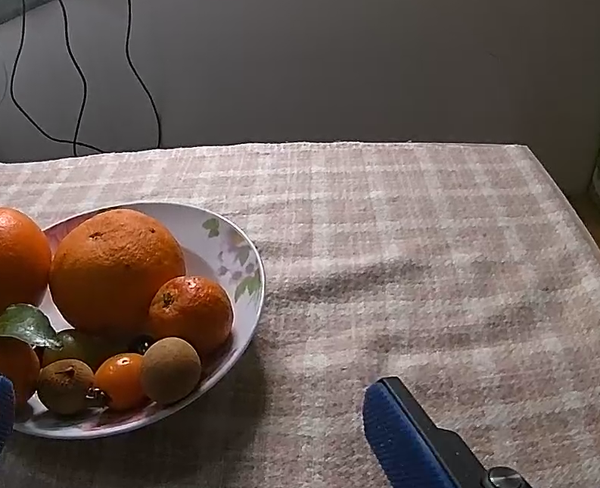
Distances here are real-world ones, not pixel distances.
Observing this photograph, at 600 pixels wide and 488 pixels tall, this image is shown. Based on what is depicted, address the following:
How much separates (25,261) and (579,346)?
0.32 meters

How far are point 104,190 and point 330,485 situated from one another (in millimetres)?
307

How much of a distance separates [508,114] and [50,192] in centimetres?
68.7

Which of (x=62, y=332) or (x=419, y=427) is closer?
(x=419, y=427)

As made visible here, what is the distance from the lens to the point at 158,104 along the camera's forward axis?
680 millimetres

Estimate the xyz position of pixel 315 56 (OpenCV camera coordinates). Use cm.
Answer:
(3.2, -27.1, 64.6)

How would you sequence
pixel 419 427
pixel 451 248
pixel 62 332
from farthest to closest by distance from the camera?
pixel 451 248, pixel 62 332, pixel 419 427

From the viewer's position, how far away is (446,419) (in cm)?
21.1

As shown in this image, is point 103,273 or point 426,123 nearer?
point 103,273

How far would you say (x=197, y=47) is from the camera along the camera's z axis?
62.6cm

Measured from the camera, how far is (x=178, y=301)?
0.663 feet

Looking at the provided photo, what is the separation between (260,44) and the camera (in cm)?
63.0

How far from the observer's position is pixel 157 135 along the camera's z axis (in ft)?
2.35

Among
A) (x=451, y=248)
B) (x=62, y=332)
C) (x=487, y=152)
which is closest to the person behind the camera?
(x=62, y=332)

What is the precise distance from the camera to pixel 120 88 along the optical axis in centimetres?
65.1

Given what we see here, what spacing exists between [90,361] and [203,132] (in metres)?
0.57

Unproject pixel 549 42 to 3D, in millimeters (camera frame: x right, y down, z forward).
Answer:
(423, -312, 628)

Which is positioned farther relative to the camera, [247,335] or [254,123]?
[254,123]

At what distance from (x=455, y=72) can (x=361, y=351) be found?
0.57 metres

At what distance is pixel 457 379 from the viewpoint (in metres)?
0.23

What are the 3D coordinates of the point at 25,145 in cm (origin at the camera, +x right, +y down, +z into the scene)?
(-46.5, -17.6, 69.1)

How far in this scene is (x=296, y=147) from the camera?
42.2cm

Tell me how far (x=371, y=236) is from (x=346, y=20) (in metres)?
0.42
